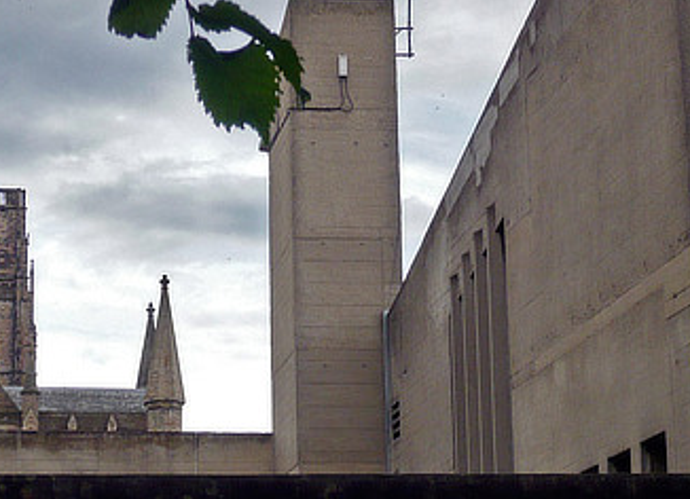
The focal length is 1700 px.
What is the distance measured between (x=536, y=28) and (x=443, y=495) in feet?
45.0

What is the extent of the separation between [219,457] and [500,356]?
53.6 feet

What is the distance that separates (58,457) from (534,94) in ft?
68.4

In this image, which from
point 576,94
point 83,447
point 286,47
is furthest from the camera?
point 83,447

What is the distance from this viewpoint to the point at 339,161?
35.4 meters

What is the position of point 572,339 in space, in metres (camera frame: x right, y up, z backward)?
(3.03, -1.20, -22.84)

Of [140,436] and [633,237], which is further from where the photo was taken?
[140,436]

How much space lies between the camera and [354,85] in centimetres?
3573

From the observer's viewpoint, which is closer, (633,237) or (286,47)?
(286,47)

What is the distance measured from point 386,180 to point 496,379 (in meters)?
9.02

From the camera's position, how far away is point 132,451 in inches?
1680

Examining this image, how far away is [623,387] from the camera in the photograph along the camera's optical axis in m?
20.7

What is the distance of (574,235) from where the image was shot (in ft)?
75.1

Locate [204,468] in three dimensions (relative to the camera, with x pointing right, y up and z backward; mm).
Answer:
(-3510, -5467, -42263)

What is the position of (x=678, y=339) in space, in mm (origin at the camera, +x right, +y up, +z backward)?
(3678, -995, -19015)

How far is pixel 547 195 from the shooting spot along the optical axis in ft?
79.8

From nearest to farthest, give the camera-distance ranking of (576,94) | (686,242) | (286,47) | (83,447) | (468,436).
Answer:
(286,47) < (686,242) < (576,94) < (468,436) < (83,447)

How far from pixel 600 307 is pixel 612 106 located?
8.31 ft

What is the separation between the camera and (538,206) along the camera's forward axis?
81.2 feet

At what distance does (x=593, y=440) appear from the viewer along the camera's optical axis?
2177cm

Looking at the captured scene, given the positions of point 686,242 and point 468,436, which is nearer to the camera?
point 686,242

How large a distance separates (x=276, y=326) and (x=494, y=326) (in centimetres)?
1130

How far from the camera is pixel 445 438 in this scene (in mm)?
30719
